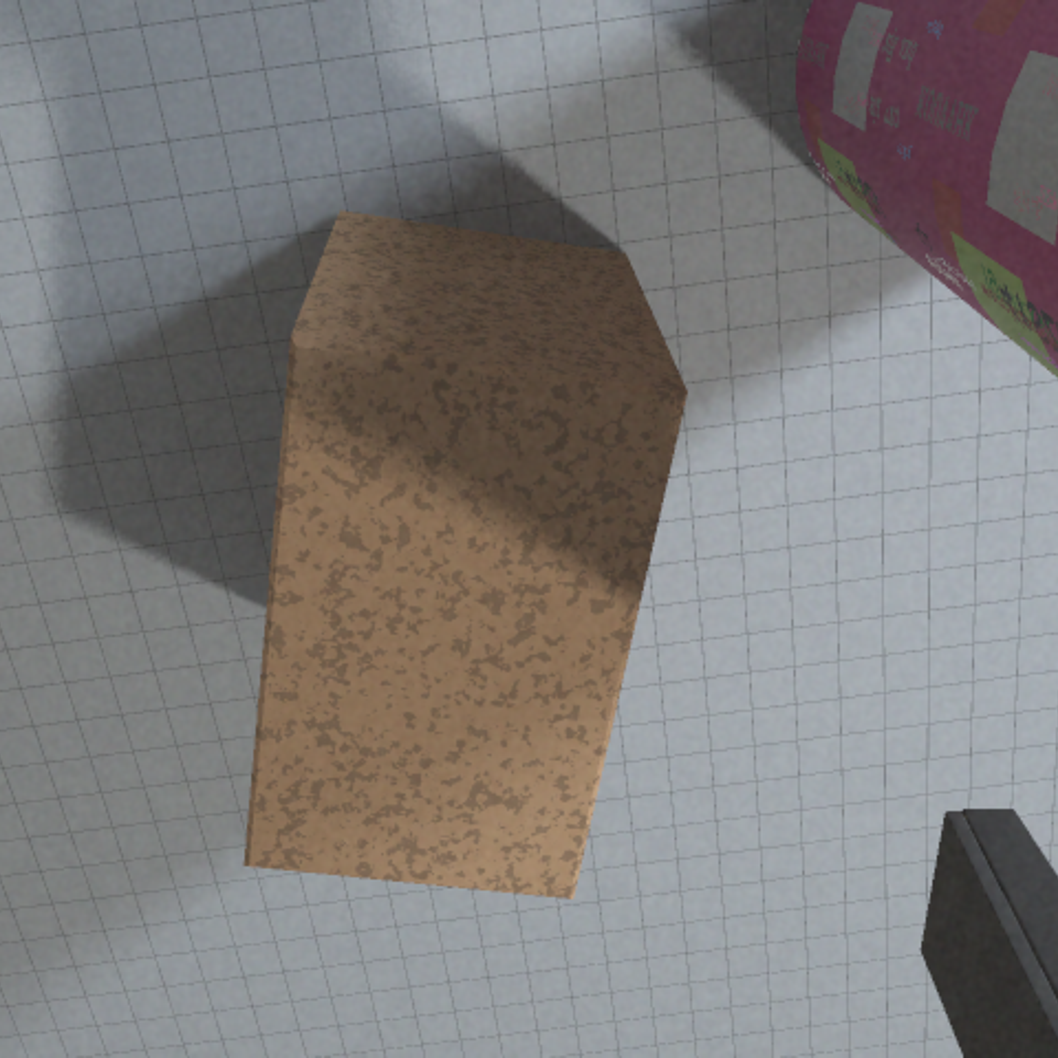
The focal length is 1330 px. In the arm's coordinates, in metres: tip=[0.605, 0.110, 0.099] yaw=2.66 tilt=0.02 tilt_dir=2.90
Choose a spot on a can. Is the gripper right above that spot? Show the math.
Can: pixel (1045, 184)
Spot straight below the gripper: (409, 672)
Error right in the picture: about 0.057 m
Error up in the picture: about 0.066 m
Picture right, in the arm's axes = (cos(yaw), sin(yaw)) = (cos(2.66), sin(2.66)) = (-0.886, 0.463)
Picture up, in the arm's axes = (-sin(yaw), cos(yaw)) = (-0.463, -0.886)
Move = error right * picture right + error up * picture up = 0.057 * (-0.886, 0.463) + 0.066 * (-0.463, -0.886) = (-0.081, -0.032) m
Goal = tip + move = (0.605, 0.110) + (-0.081, -0.032) = (0.524, 0.078) m
Length of the move = sqrt((-0.081)^2 + (-0.032)^2) = 0.087 m
Lined up (within 0.02 m)? 0.087 >= 0.02, so no
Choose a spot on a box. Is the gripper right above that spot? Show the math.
Box: pixel (455, 556)
Spot straight below the gripper: (409, 672)
Error right in the picture: about 0.006 m
Error up in the picture: about 0.017 m
Picture right, in the arm's axes = (cos(yaw), sin(yaw)) = (cos(2.66), sin(2.66)) = (-0.886, 0.463)
Picture up, in the arm's axes = (-sin(yaw), cos(yaw)) = (-0.463, -0.886)
Move = error right * picture right + error up * picture up = 0.006 * (-0.886, 0.463) + 0.017 * (-0.463, -0.886) = (-0.013, -0.012) m
Goal = tip + move = (0.605, 0.110) + (-0.013, -0.012) = (0.592, 0.098) m
Length of the move = sqrt((-0.013)^2 + (-0.012)^2) = 0.018 m
Lined up (within 0.02 m)? 0.018 < 0.02, so yes
